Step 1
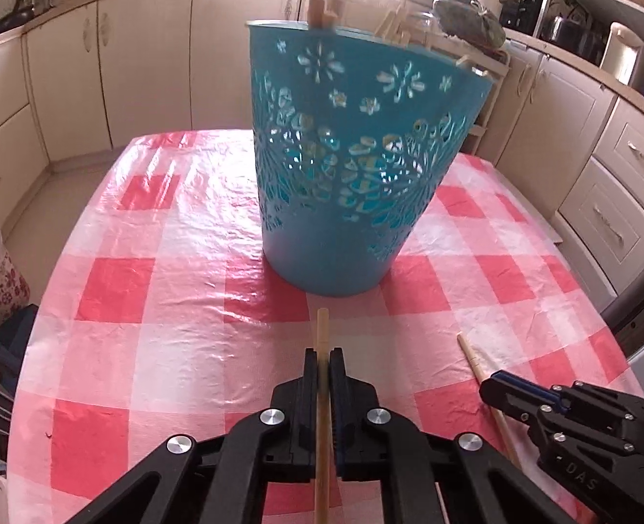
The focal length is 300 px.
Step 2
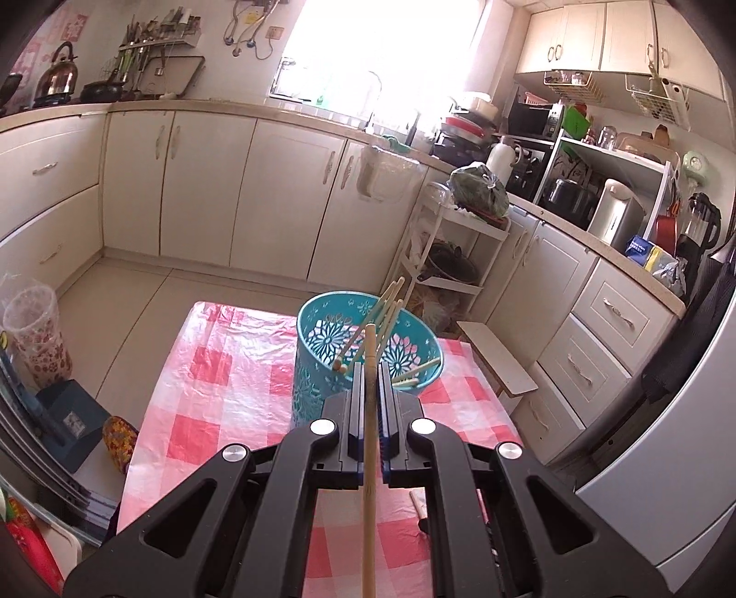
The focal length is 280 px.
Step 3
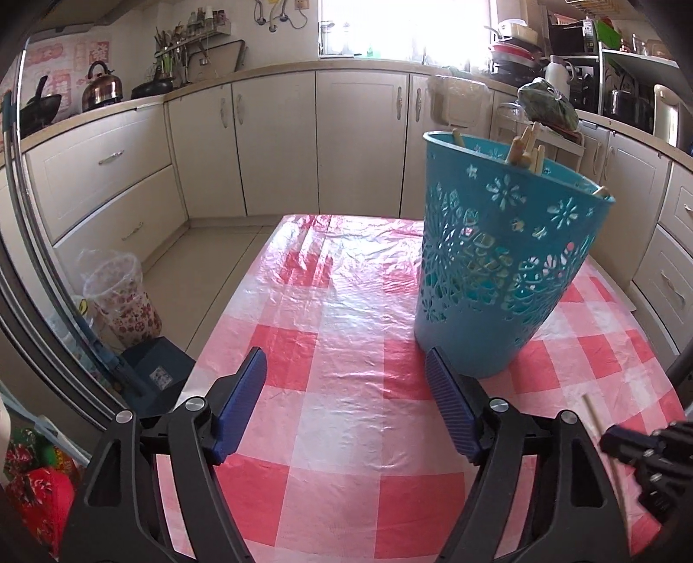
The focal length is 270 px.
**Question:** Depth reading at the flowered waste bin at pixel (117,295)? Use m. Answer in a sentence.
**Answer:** The depth is 0.543 metres.

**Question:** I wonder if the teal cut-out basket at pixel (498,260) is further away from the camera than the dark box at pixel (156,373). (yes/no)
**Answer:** no

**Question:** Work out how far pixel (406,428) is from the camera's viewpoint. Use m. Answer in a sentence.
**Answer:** The depth is 0.156 metres.

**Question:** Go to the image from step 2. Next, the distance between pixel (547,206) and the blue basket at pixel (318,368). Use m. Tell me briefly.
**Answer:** Somewhere around 1.355 metres.

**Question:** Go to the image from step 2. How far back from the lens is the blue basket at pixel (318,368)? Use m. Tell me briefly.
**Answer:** Somewhere near 0.203 metres.

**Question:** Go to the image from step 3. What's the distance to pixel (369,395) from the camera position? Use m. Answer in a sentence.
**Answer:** I'd estimate 0.177 metres.

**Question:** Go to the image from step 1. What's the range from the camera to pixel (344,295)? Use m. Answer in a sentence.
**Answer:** It's about 0.205 metres away.

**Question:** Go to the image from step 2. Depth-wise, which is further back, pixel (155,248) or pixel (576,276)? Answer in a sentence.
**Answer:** I'd go with pixel (155,248).

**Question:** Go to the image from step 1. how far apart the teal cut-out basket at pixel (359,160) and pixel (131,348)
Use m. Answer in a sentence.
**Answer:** It's about 0.164 metres.

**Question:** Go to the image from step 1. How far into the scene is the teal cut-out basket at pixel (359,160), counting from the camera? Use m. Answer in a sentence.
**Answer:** The teal cut-out basket at pixel (359,160) sits about 0.122 metres away.

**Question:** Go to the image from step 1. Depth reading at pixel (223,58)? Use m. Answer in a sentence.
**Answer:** The depth is 0.847 metres.

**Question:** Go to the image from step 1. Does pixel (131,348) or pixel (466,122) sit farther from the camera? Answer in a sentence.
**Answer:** My answer is pixel (131,348).

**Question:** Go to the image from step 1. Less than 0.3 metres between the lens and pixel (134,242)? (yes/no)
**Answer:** yes

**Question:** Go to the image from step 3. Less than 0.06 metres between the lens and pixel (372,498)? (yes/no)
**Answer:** no

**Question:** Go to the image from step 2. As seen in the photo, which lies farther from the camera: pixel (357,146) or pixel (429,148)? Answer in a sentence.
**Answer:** That's pixel (429,148).

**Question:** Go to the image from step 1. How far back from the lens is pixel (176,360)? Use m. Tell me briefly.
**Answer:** Approximately 0.152 metres.

